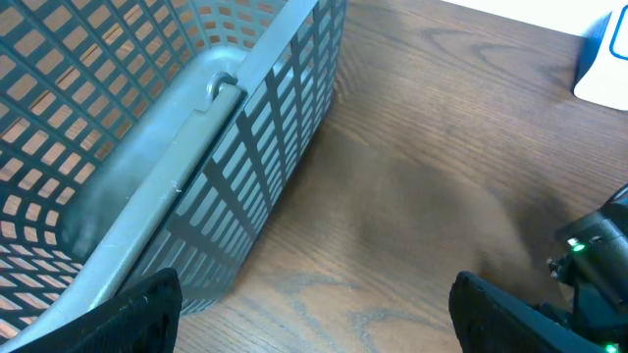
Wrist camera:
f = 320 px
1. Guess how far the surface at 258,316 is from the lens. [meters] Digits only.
0.363
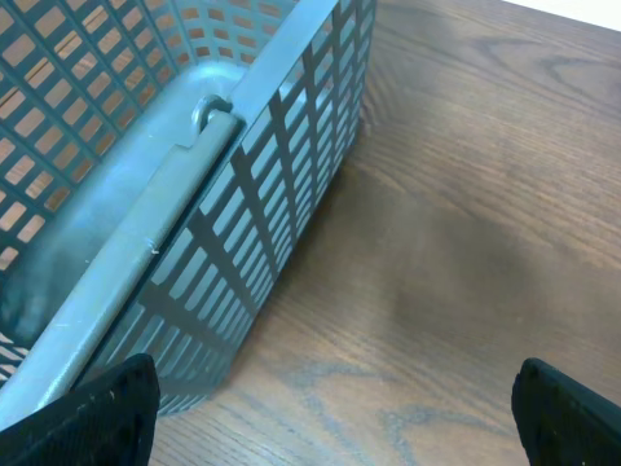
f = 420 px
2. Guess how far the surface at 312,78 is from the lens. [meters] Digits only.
0.220
